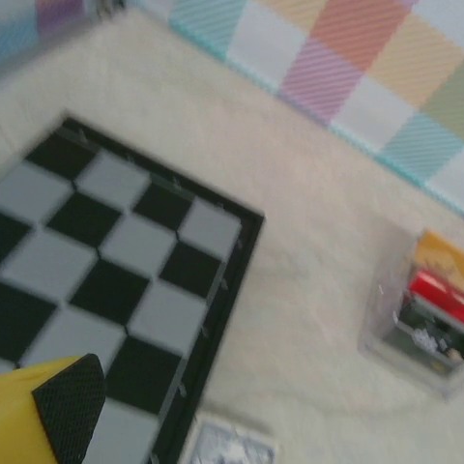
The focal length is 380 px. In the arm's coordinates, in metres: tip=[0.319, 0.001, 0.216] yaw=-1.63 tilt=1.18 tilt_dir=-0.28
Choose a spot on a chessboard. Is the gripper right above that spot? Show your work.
Chessboard: pixel (98, 280)
Going straight down, the gripper lands: below the picture
Gap right in the picture ≈ -0.054 m
Gap up in the picture ≈ 0.097 m
Picture right, in the arm's axes = (cos(yaw), sin(yaw)) = (cos(-1.63), sin(-1.63)) = (-0.059, -0.998)
Picture up, in the arm's axes = (-sin(yaw), cos(yaw)) = (0.998, -0.059)
Move = gap right * picture right + gap up * picture up = -0.054 * (-0.059, -0.998) + 0.097 * (0.998, -0.059) = (0.100, 0.048) m
New position = tip + move = (0.319, 0.001) + (0.100, 0.048) = (0.419, 0.049) m
Distance to move = sqrt(0.100^2 + 0.048^2) = 0.111 m
Lined up (within 0.02 m)? 0.111 >= 0.02, so no
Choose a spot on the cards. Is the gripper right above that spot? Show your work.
Cards: pixel (448, 298)
Going straight down, the gripper lands: below the picture
Gap right in the picture ≈ 0.247 m
Gap up in the picture ≈ 0.147 m
Picture right, in the arm's axes = (cos(yaw), sin(yaw)) = (cos(-1.63), sin(-1.63)) = (-0.059, -0.998)
Picture up, in the arm's axes = (-sin(yaw), cos(yaw)) = (0.998, -0.059)
Move = gap right * picture right + gap up * picture up = 0.247 * (-0.059, -0.998) + 0.147 * (0.998, -0.059) = (0.132, -0.255) m
New position = tip + move = (0.319, 0.001) + (0.132, -0.255) = (0.451, -0.254) m
Distance to move = sqrt(0.132^2 + (-0.255)^2) = 0.287 m
Lined up (within 0.02 m)? 0.287 >= 0.02, so no
